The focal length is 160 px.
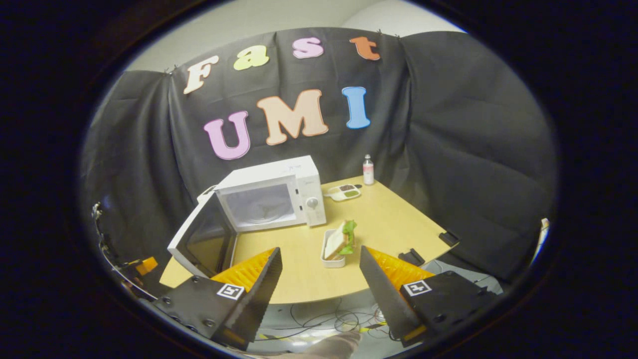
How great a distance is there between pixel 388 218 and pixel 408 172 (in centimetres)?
63.6

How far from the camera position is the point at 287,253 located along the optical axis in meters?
0.50

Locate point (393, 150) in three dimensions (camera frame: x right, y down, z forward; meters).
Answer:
(0.508, -0.255, 0.999)

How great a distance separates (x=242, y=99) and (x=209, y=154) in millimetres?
431

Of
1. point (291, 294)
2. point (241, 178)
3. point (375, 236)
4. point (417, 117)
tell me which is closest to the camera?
point (291, 294)

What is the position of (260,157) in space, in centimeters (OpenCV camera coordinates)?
(-34.0, -16.6, 87.5)

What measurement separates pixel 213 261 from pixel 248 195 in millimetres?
482

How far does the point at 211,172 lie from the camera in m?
0.86

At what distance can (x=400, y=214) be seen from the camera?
0.61m

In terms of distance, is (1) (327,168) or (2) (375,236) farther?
(1) (327,168)

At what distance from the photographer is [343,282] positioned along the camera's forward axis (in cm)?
35.7

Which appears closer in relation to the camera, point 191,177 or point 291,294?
point 291,294

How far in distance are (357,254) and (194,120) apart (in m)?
1.16

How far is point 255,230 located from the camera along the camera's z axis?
0.64 metres

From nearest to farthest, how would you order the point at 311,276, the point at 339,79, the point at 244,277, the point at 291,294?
the point at 244,277, the point at 291,294, the point at 311,276, the point at 339,79

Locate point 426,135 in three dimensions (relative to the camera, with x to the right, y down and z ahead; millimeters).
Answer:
(683, -341, 812)

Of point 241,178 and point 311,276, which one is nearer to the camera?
point 311,276

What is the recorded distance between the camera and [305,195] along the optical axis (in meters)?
0.56

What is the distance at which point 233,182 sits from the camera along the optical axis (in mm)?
584

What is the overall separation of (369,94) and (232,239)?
110.1cm

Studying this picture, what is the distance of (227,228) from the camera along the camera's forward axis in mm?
532

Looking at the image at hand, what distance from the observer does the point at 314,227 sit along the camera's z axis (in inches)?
24.65

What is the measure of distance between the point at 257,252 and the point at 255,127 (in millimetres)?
706
